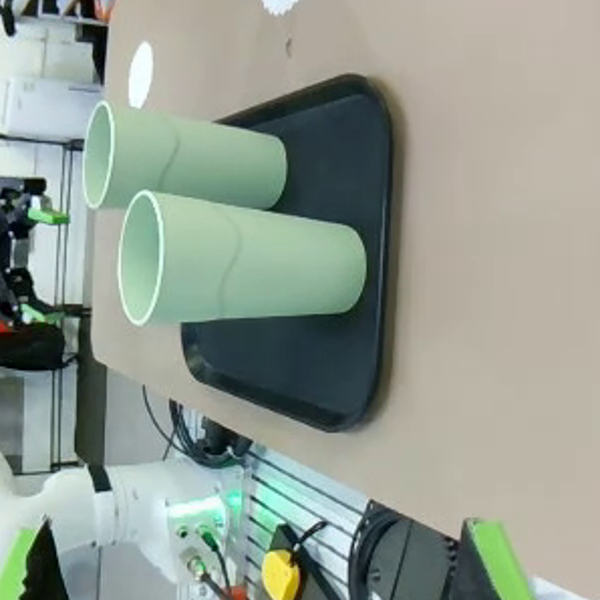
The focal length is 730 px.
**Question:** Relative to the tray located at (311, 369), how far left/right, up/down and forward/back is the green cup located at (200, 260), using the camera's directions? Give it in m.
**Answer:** left 0.080 / up 0.071 / back 0.133

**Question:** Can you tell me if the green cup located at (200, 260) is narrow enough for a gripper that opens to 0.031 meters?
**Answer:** no

